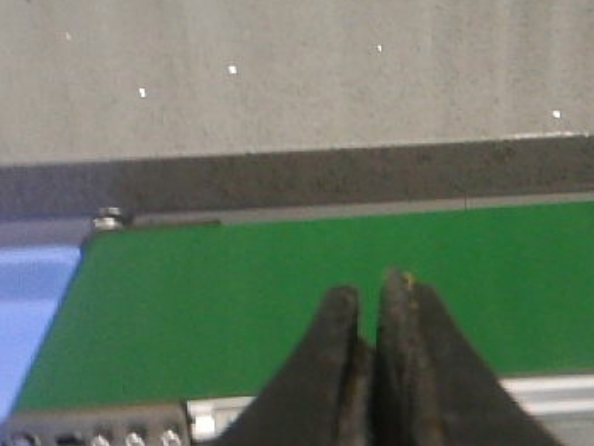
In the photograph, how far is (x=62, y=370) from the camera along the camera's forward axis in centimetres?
40.5

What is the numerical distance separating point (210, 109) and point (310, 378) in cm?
51.7

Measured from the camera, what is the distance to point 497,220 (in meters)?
0.48

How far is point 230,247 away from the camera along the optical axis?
0.48m

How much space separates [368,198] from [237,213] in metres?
0.09

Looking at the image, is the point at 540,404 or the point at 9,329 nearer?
the point at 540,404

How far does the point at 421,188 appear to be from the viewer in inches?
21.32

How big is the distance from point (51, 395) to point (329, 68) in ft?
1.17

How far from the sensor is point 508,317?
0.41 meters

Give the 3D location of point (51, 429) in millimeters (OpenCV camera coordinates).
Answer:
(-103, 87, 378)

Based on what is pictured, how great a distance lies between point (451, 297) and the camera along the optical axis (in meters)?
0.42

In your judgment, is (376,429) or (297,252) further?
(297,252)

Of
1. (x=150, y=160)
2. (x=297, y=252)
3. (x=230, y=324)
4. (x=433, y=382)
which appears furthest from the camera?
(x=150, y=160)

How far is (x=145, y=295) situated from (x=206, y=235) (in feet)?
0.19

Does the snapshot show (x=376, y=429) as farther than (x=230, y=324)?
No

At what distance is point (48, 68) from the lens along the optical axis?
69.7 cm

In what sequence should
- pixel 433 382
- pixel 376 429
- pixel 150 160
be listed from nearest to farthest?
pixel 433 382
pixel 376 429
pixel 150 160

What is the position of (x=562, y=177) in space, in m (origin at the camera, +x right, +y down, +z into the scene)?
(0.174, -0.029, 0.535)

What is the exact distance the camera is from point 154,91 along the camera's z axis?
635mm

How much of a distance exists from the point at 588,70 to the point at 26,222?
0.41 metres

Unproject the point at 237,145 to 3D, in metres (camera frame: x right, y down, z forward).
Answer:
(-0.038, -0.050, 0.540)

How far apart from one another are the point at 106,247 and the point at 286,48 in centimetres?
28.6

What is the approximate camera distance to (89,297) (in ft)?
1.49
